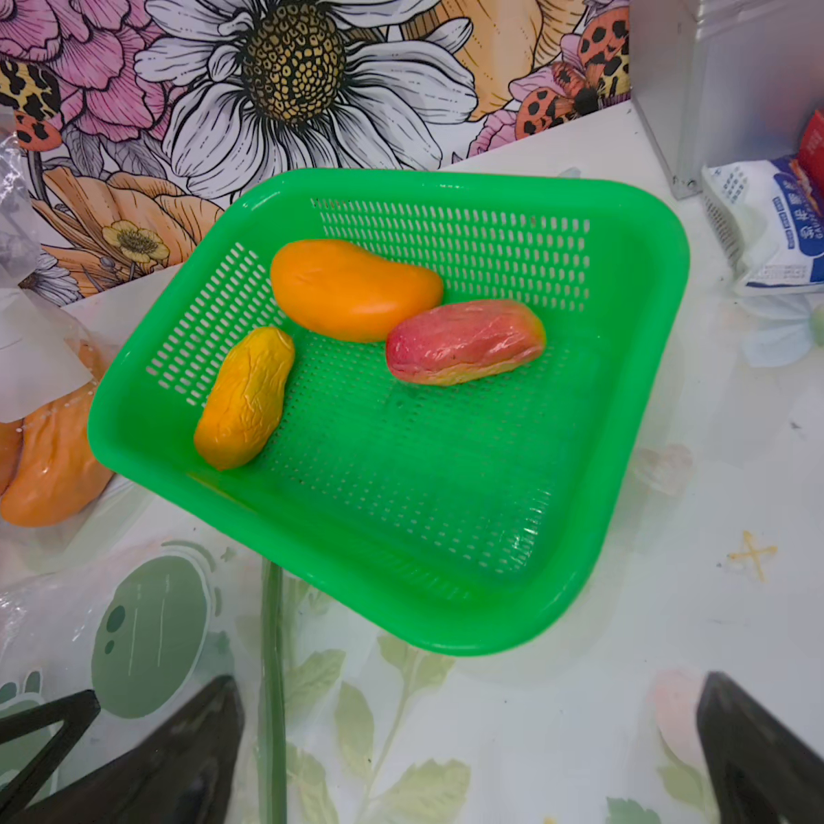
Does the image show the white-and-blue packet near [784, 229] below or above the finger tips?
above
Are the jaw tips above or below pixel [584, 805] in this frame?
above
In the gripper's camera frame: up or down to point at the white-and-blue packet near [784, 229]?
up
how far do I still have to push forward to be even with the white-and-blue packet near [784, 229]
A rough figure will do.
26 cm
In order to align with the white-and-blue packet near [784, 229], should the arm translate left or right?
right
